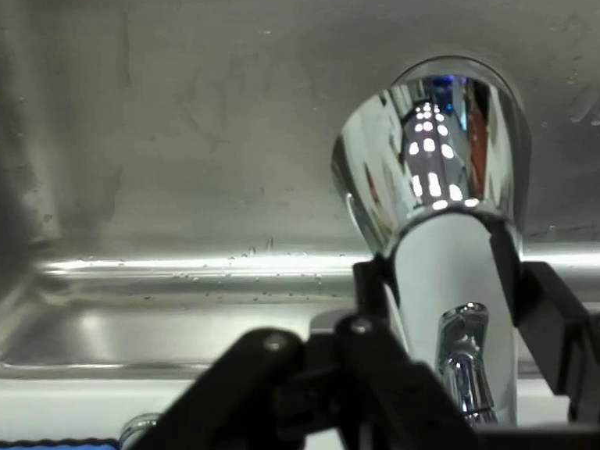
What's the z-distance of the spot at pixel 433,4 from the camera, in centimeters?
Roughly 41.7 centimeters.
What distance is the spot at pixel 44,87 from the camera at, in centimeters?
Roughly 46.8 centimeters from the viewpoint.
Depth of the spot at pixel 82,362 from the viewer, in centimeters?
Estimated at 42.0 centimeters.
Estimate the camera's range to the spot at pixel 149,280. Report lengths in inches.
It's 19.5 inches away.
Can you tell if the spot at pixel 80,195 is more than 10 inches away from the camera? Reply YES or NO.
YES
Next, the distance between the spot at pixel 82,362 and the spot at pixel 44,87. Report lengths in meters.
Around 0.216 meters, point to point.
